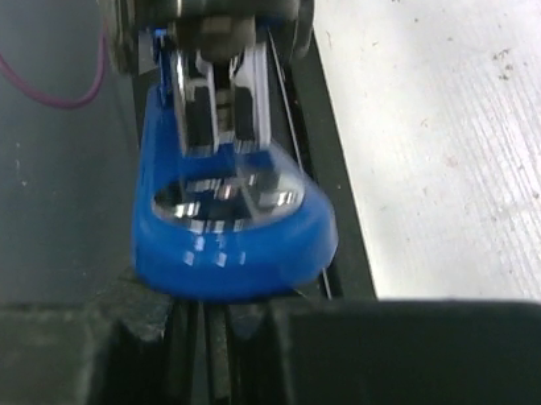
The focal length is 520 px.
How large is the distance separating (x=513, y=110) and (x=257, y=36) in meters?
0.304

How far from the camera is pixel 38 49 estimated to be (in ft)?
1.728

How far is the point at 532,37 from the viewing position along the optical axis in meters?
0.354

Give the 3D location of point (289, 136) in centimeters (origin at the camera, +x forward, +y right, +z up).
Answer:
(40.2, 1.4, 5.1)

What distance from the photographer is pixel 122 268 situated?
16.81 inches

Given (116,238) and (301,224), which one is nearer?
(301,224)

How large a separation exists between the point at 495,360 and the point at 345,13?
408 mm

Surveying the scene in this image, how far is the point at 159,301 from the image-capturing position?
8.2cm

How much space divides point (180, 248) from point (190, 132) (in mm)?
22

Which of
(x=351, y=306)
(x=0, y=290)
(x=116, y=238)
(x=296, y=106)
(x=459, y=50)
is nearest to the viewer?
(x=351, y=306)

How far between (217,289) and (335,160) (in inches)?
12.23

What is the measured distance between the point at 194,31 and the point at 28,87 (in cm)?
50.1

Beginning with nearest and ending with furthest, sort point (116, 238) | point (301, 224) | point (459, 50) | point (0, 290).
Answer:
point (301, 224)
point (459, 50)
point (116, 238)
point (0, 290)

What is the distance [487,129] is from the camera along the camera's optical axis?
13.81 inches

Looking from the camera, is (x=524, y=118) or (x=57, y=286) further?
(x=57, y=286)

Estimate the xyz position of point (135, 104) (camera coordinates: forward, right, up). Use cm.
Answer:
(45.6, -12.2, 8.8)

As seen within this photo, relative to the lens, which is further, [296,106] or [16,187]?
[16,187]

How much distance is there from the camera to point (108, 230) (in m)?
0.440

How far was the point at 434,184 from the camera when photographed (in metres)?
0.355

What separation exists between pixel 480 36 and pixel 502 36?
1.3cm

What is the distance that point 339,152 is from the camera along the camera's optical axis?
385 millimetres

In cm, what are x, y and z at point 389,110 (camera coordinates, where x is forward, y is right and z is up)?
(37.7, 8.4, 6.6)

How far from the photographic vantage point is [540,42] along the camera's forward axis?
352mm
